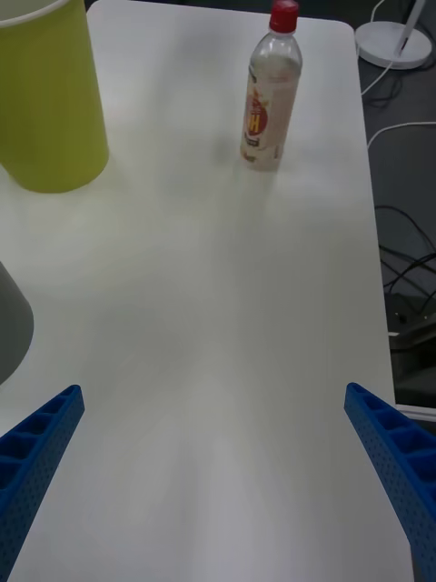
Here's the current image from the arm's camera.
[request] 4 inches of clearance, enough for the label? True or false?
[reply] true
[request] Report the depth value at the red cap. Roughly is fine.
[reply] The depth of the red cap is 15 inches.
